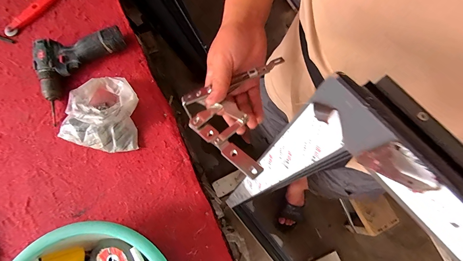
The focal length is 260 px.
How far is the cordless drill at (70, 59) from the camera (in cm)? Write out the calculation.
Edge pixels: (122, 35), (51, 114)
Physical size ~ 25.3 cm
Size in the image = sqrt((122 - 51)**2 + (114 - 35)**2) = 106 px
Depth = focal length * physical size / size in the image = 260 * 25.3 / 106 = 62.1 cm
